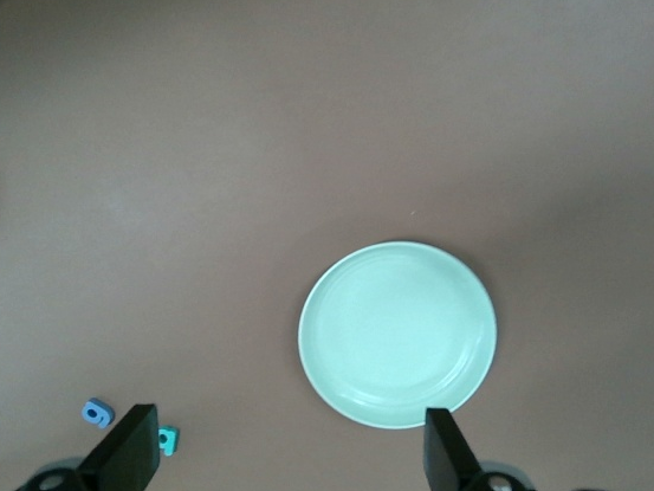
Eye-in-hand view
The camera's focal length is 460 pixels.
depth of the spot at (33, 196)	478 millimetres
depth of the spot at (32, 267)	492 millimetres
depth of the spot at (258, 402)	507 millimetres
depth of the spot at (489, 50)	433 millimetres
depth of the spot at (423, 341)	482 millimetres
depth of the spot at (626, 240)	456 millimetres
